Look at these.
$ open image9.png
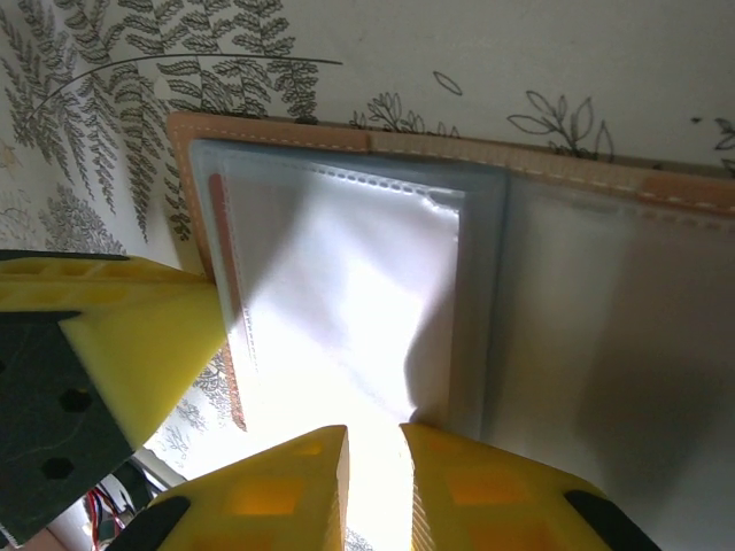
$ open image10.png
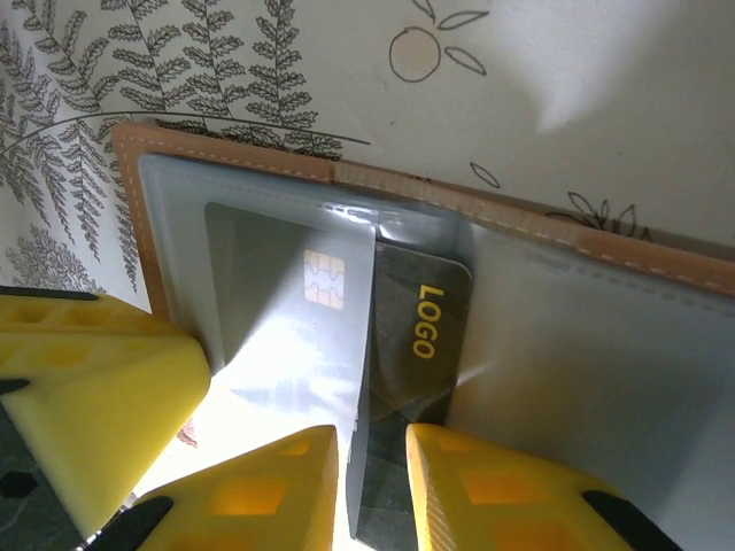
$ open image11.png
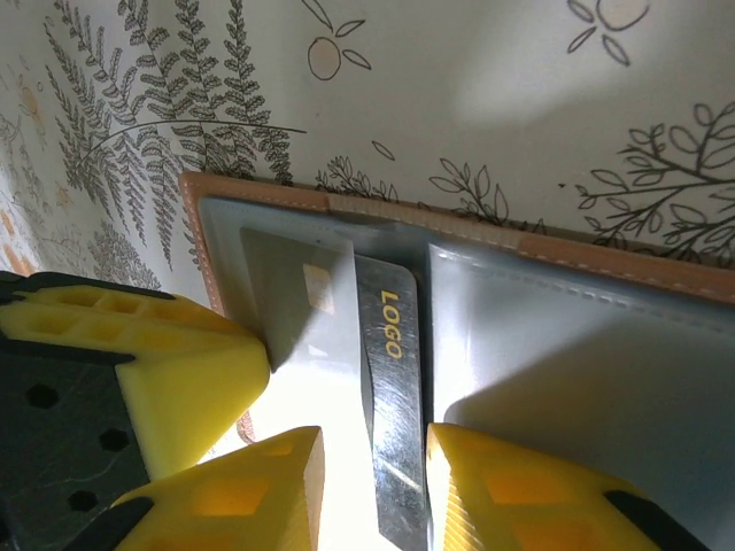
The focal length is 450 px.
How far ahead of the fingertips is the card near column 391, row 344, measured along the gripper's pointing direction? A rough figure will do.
10 millimetres
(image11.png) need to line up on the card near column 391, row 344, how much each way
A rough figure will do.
right by 3 millimetres and up by 18 millimetres
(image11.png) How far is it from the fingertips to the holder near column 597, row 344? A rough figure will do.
49 millimetres
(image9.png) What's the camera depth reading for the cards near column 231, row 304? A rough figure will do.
120 millimetres
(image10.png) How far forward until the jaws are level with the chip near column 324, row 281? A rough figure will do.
12 millimetres
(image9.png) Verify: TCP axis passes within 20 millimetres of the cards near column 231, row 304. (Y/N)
N
